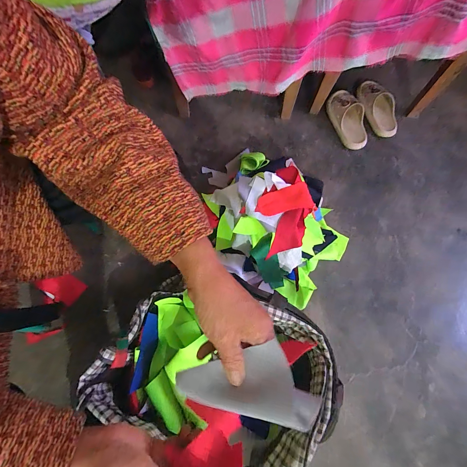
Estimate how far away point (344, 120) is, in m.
0.82
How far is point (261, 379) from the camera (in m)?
0.24
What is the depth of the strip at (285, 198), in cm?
60.2
